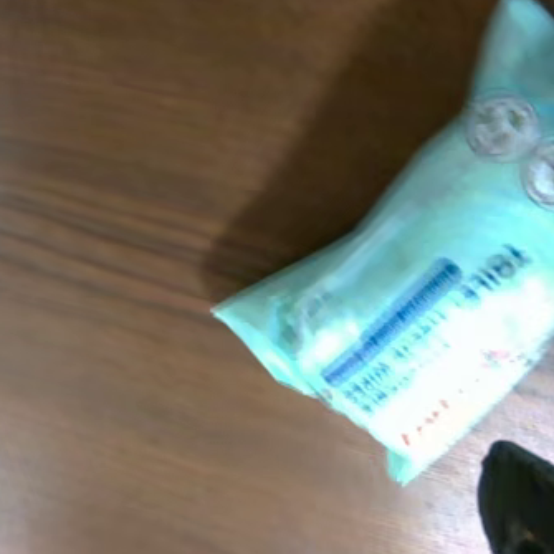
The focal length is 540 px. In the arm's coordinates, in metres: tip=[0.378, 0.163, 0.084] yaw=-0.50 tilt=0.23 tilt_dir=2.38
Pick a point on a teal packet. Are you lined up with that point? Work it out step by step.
Teal packet: pixel (553, 219)
Spot straight below the gripper: (266, 287)
Gap right in the picture ≈ 0.063 m
Gap up in the picture ≈ 0.038 m
Picture right, in the arm's axes = (cos(yaw), sin(yaw)) = (cos(-0.50), sin(-0.50)) = (0.878, -0.479)
Picture up, in the arm's axes = (-sin(yaw), cos(yaw)) = (0.479, 0.878)
Move = gap right × picture right + gap up × picture up = 0.063 × (0.878, -0.479) + 0.038 × (0.479, 0.878) = (0.074, 0.003) m
Target = tip + move = (0.378, 0.163) + (0.074, 0.003) = (0.452, 0.166) m
Length of the move = √(0.074² + 0.003²) = 0.074 m
Lined up (within 0.02 m)? 0.074 ≥ 0.02, so no
